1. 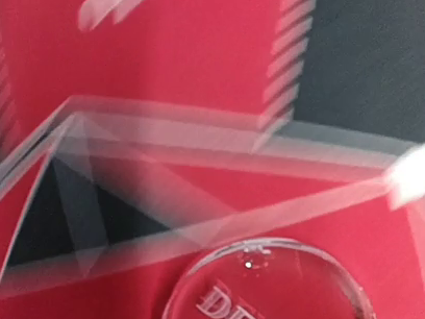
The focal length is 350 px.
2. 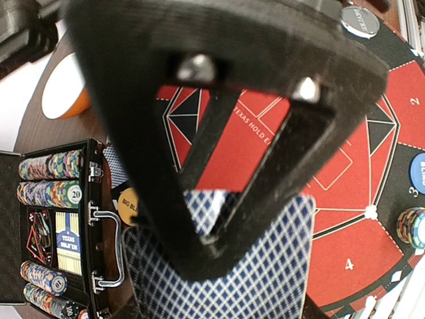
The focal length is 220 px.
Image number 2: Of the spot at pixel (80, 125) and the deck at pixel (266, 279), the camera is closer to the deck at pixel (266, 279).
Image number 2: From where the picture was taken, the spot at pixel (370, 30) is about 223 mm away.
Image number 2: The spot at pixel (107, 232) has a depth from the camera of 274 mm.
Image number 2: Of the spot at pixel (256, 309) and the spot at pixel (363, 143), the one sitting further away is the spot at pixel (363, 143).
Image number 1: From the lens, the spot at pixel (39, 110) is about 108 mm away.
